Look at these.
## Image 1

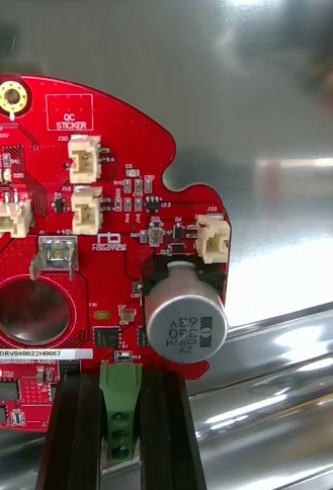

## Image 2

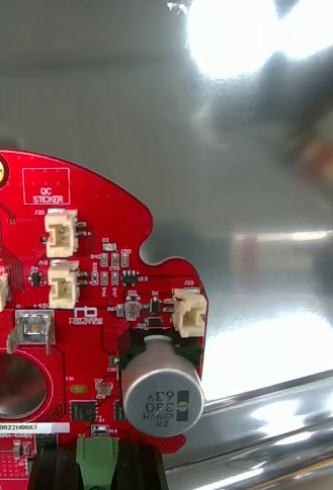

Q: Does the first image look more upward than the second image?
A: no
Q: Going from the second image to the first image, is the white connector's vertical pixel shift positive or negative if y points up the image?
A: positive
